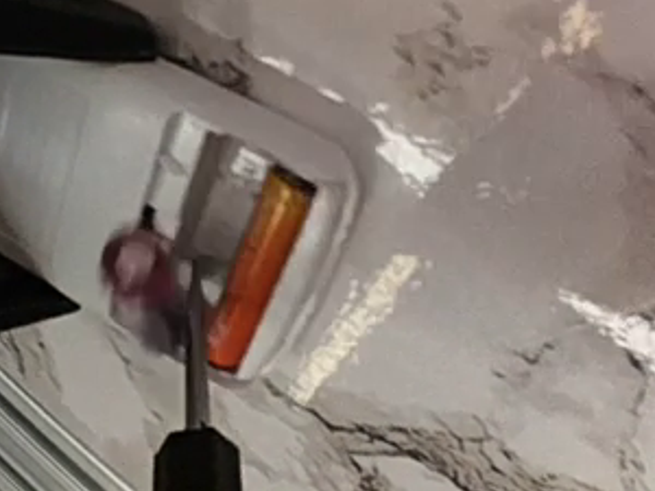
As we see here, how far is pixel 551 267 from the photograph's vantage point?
5.07 inches

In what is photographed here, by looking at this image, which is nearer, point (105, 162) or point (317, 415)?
point (105, 162)

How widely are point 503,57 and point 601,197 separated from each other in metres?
0.028

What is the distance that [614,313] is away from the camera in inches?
5.01

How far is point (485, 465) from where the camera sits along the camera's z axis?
0.493 feet

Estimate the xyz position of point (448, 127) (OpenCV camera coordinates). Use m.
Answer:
(0.021, -0.020, 0.126)

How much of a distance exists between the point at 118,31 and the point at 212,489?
7.8 cm

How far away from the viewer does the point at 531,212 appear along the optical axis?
12.6 centimetres

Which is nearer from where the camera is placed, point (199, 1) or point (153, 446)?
point (199, 1)

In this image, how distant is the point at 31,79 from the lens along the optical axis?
131mm

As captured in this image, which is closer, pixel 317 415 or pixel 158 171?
pixel 158 171

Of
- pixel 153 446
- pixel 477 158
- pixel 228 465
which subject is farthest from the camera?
pixel 153 446

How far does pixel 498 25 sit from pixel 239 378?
3.45 inches

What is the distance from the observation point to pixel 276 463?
174mm

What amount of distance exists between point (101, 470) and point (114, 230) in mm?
96

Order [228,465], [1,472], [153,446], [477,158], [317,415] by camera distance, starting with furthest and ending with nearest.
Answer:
1. [1,472]
2. [153,446]
3. [317,415]
4. [477,158]
5. [228,465]

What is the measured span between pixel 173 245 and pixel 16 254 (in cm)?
3.7

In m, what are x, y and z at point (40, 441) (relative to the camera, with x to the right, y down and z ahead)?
(-0.085, 0.061, 0.212)

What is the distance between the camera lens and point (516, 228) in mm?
129

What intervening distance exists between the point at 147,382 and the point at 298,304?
58 mm

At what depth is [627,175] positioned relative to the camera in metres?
0.117

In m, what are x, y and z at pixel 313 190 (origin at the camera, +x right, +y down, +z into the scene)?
(-0.002, -0.009, 0.130)

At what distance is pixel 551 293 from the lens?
0.131 meters
